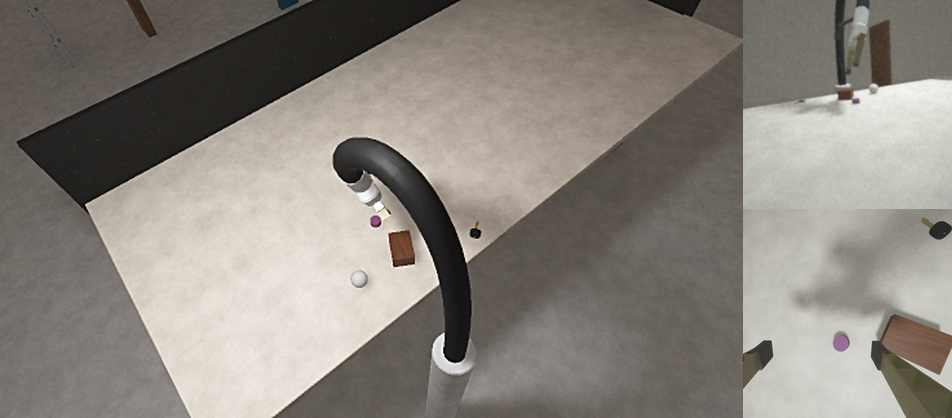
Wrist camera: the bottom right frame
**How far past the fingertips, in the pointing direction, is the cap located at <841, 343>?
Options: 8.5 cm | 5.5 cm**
8.5 cm

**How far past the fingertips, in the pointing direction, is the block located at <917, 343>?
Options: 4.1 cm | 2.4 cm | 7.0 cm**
4.1 cm

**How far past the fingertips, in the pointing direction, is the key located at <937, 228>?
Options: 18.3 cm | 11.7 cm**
11.7 cm

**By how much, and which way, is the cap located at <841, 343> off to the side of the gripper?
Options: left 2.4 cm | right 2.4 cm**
right 2.4 cm

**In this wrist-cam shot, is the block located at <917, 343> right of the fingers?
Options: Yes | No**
Yes

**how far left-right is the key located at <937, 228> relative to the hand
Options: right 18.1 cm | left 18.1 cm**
right 18.1 cm

